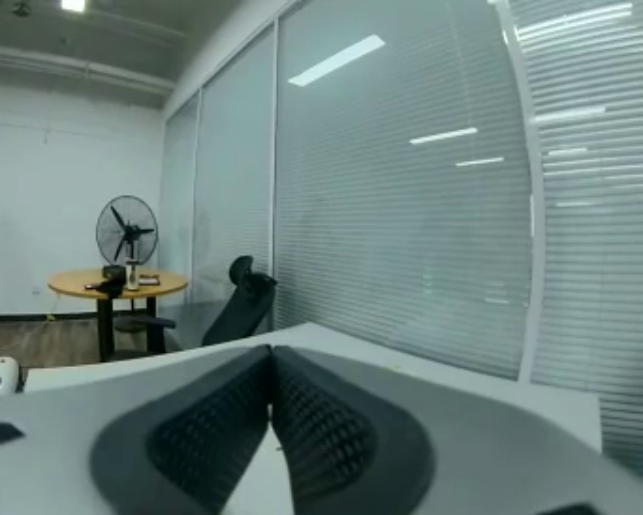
> Tell me the distance from the viewpoint to the spot at pixel (x=301, y=104). Report lengths in feet. Just the number.
4.1
> How far back from the lens is the spot at pixel (x=467, y=243) in feet? Just the number.
2.6
> In this picture, how far from the camera is the spot at pixel (x=211, y=10) in feet? Just the number.
6.6
> Give the range difference of the spot at pixel (x=172, y=79) relative to the spot at pixel (x=337, y=113). Report lengths in feet. Just the number.
5.6
> Please verify whether the lens is less than 5.8 feet from the spot at pixel (x=429, y=140). Write 1 for yes and 0 for no.
1
> What distance separates the spot at pixel (x=203, y=297) from the camera in feet? Just the number.
7.0
> Determine the distance from the spot at pixel (x=337, y=113) to the spot at pixel (x=203, y=297). Report lengths in feet. Just the number.
5.6
> Between the spot at pixel (x=211, y=10) and the spot at pixel (x=429, y=140), how far is it in feet? Just the number.
9.1
